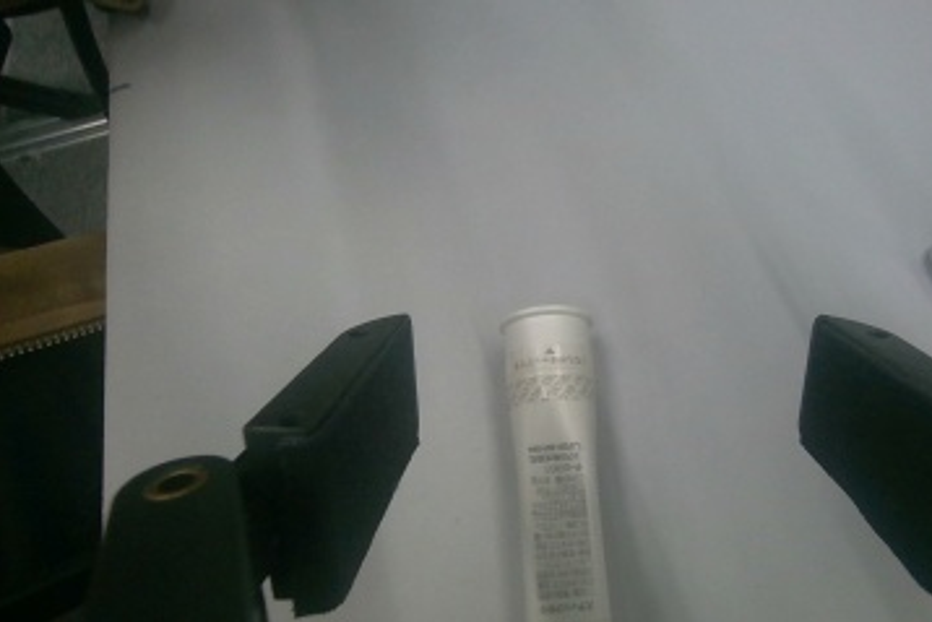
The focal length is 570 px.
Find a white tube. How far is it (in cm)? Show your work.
Pixel: (550, 370)
Endpoints: (520, 469), (595, 464)
Size in the image = √((595 - 520)² + (469 - 464)²) = 75 px
Physical size ≈ 1.9 cm
Depth = focal length × physical size / size in the image = 570 × 1.9 / 75 = 14.4 cm
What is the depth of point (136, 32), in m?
0.238
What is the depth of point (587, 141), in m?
0.205
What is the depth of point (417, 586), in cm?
15.0
